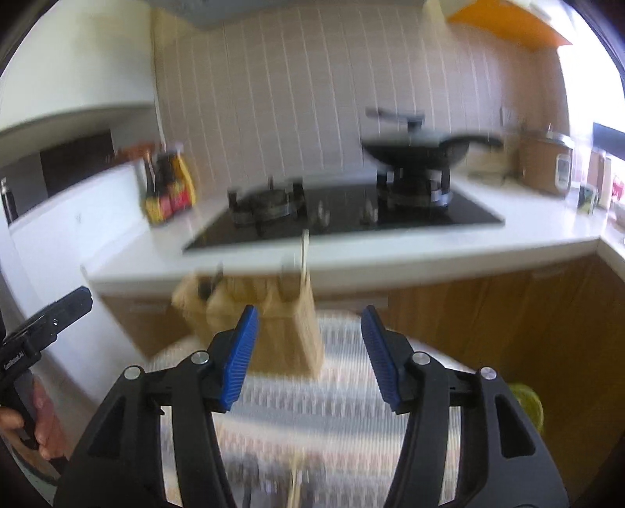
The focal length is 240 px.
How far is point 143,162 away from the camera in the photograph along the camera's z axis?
0.71m

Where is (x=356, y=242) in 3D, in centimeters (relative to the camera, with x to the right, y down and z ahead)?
(7.8, -2.0, 41.7)

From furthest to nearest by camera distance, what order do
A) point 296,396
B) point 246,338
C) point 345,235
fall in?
point 345,235 → point 296,396 → point 246,338

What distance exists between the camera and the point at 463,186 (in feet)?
2.20

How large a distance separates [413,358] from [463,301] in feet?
1.45

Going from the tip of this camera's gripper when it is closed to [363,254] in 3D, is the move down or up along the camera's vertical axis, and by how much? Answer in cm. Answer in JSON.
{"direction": "up", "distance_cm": 3.6}

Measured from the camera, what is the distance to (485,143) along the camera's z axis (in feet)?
0.84

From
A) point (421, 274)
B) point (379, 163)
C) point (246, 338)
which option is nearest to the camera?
point (246, 338)

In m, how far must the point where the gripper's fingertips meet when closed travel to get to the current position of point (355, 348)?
0.25

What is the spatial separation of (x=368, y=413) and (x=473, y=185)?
784 millimetres

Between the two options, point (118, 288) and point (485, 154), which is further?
point (485, 154)

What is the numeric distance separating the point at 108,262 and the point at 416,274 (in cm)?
79.3

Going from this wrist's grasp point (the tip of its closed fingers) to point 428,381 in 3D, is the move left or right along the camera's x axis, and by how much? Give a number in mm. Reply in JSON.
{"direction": "right", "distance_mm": 36}

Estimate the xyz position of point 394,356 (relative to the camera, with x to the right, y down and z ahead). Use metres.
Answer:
(0.030, 0.037, 0.078)

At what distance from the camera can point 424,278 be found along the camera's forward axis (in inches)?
14.45

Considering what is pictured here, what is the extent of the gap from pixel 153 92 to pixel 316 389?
3.911ft

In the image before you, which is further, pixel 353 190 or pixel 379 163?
pixel 353 190

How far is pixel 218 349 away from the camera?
80 millimetres

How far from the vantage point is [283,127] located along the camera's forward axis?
80.4 cm

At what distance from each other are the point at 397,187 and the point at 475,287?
13.13 inches

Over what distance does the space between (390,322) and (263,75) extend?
0.91 meters

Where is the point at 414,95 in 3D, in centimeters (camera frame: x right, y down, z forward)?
(38.5, -59.8, 69.6)

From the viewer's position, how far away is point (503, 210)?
18.44 inches

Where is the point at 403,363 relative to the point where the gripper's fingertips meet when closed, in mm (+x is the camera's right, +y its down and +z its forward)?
(31, 2, -55)

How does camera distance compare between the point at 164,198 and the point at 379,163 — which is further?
the point at 164,198

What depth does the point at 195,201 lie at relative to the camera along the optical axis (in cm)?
93.1

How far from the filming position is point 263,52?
2.130 feet
